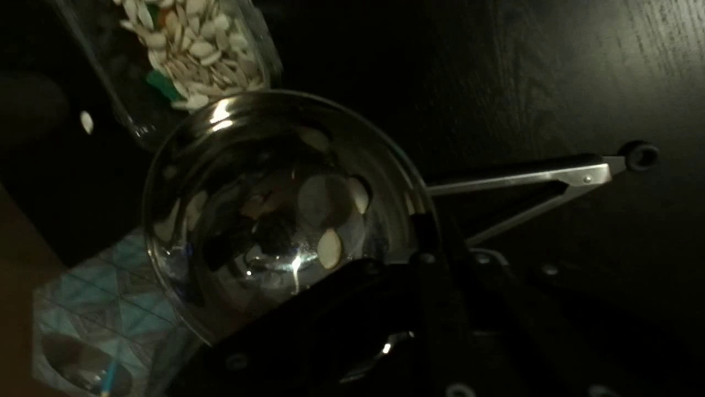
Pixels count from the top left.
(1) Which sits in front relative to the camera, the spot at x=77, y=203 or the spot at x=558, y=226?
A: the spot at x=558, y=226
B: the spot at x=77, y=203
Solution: A
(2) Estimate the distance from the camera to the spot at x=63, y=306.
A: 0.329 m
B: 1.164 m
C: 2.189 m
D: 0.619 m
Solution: A
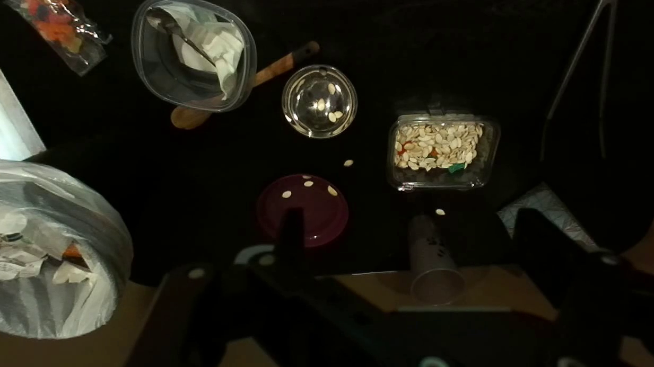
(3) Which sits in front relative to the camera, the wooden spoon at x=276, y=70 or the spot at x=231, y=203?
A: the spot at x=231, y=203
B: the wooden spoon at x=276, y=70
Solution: B
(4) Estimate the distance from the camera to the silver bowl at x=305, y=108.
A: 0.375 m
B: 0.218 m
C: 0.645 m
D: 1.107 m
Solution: C
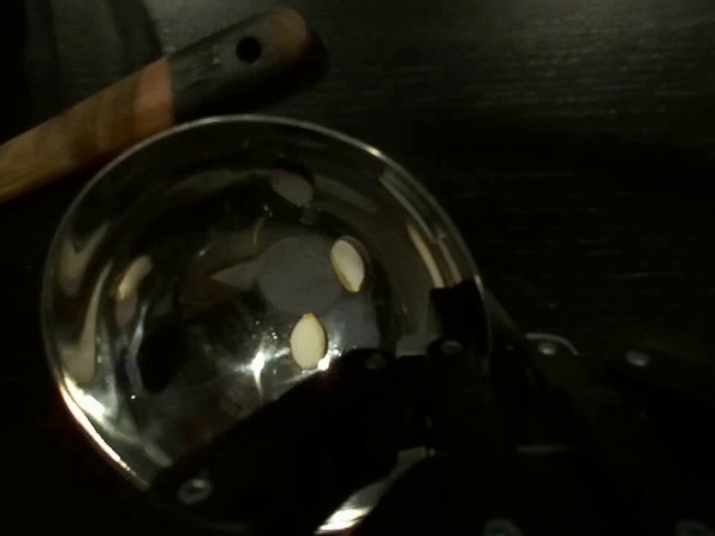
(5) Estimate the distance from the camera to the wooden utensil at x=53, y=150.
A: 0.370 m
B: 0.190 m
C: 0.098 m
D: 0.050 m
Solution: B
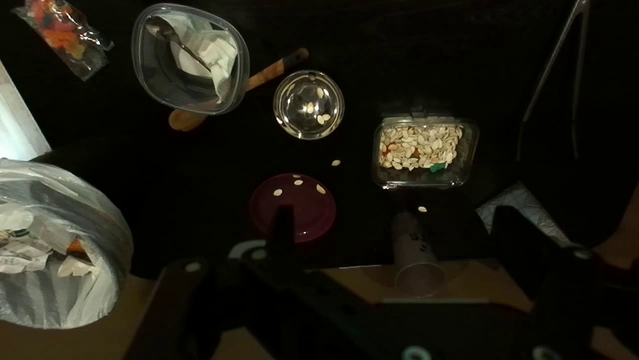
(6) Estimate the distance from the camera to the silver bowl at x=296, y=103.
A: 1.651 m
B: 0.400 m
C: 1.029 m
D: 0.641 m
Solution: D
